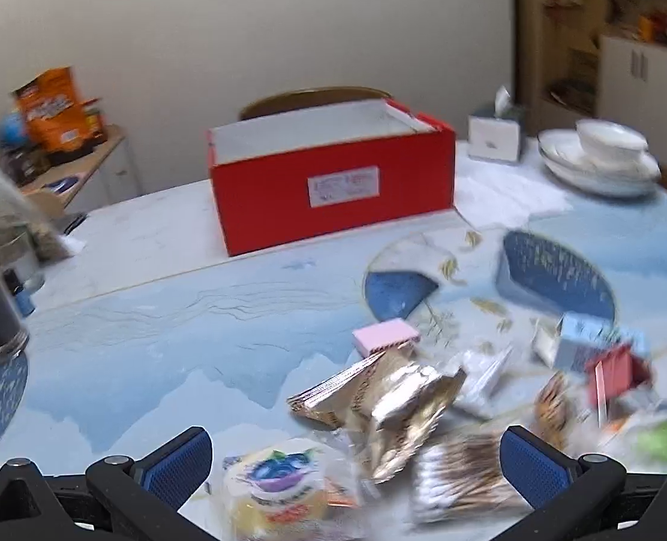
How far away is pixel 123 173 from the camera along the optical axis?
1175 millimetres

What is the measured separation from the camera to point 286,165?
18.43 inches

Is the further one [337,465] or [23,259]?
[23,259]

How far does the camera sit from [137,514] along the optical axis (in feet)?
0.223

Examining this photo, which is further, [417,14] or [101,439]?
[417,14]

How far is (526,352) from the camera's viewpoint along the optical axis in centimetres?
32.9

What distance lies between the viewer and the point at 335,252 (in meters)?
0.490

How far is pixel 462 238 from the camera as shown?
1.618ft

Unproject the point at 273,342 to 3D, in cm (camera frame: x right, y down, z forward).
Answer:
(-5.1, 6.0, 37.3)

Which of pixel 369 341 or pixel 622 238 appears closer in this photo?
pixel 369 341

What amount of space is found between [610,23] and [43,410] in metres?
3.114

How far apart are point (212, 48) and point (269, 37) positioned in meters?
0.169

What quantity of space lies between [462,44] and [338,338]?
51.81 inches

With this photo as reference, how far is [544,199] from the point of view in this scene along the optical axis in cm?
56.4

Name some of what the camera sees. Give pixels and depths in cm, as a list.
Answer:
- open red box [332, 183]: 49.4 cm
- wrapped blueberry bun [281, 497]: 19.6 cm

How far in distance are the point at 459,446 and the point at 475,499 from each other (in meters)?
0.035

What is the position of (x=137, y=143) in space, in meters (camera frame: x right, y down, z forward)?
(-0.606, -0.406, 1.264)

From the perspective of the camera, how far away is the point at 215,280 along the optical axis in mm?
469
